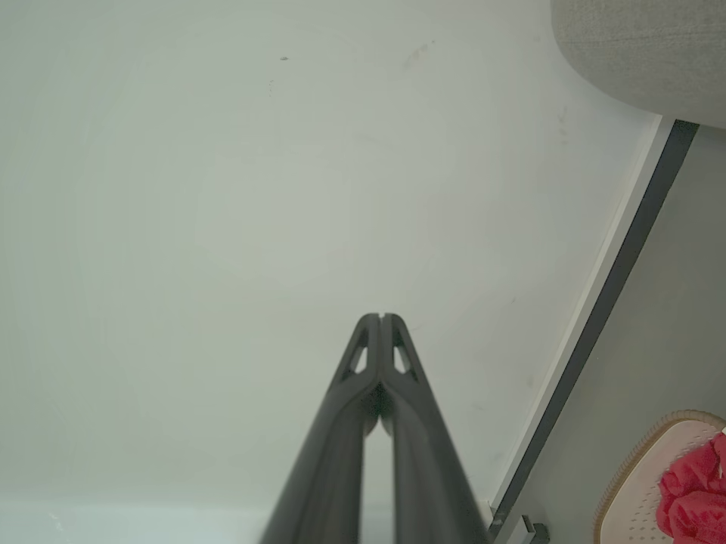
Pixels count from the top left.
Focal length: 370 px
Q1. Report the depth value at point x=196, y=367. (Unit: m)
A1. 0.720

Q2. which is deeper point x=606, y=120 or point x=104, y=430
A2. point x=104, y=430

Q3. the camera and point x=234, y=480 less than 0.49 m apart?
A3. nope

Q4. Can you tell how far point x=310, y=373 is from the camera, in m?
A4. 0.730

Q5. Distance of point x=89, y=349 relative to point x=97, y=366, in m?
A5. 0.042

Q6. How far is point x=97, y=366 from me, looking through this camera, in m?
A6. 0.712

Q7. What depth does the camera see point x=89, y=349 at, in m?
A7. 0.693

